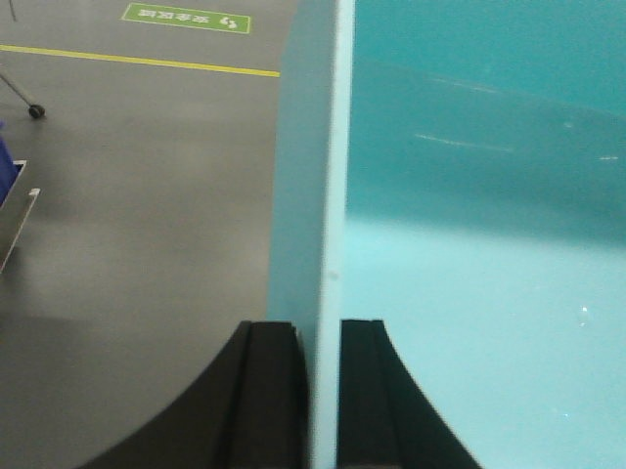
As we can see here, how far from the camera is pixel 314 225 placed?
5.33 inches

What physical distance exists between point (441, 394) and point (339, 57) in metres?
0.172

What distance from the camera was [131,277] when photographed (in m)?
1.519

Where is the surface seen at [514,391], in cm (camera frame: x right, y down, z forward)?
(10.0, 8.3, 22.9)

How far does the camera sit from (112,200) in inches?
69.20

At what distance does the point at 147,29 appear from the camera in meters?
2.838

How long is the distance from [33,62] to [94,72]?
28.9cm

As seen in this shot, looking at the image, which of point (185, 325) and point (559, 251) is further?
point (185, 325)

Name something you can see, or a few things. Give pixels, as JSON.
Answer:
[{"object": "blue bin", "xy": [469, 275]}]

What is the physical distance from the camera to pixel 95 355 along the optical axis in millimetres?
1310

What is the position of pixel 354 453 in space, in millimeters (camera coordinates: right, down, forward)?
(8, 37, 76)

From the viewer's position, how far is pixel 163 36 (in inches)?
110.82

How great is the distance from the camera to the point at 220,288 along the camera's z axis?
1541mm

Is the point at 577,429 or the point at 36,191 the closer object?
the point at 577,429

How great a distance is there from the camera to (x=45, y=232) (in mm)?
1599

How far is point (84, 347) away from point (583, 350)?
1341 mm

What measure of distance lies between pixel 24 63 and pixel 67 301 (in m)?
1.507

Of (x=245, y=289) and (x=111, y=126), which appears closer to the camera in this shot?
(x=245, y=289)
